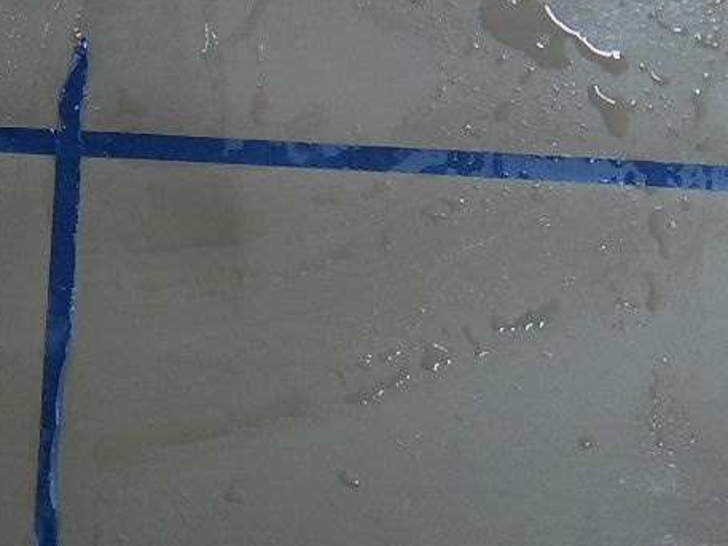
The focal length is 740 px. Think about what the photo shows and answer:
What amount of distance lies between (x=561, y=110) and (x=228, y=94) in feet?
0.436

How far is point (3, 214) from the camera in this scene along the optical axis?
0.918 ft

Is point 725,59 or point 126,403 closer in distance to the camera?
point 126,403

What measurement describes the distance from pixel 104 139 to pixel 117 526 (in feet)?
0.494

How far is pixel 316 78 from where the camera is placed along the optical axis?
0.952 ft

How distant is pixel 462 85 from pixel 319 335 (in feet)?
0.377

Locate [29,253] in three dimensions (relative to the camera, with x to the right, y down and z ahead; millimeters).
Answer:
(-130, -7, 281)

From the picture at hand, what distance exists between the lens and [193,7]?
11.22 inches

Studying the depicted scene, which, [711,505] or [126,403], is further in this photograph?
[711,505]

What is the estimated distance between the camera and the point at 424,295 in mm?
296

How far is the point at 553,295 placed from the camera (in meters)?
0.301

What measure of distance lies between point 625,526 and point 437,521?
0.248ft

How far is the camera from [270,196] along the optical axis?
0.290m

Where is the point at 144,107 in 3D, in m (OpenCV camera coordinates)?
(-0.086, -0.065, 0.284)

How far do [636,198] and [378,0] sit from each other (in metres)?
0.130

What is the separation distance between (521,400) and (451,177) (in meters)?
0.093

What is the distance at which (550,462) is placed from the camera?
0.302m

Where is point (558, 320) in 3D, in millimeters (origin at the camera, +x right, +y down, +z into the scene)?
(77, 19, 302)

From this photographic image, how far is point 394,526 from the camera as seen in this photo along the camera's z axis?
29.7cm

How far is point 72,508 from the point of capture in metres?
0.285
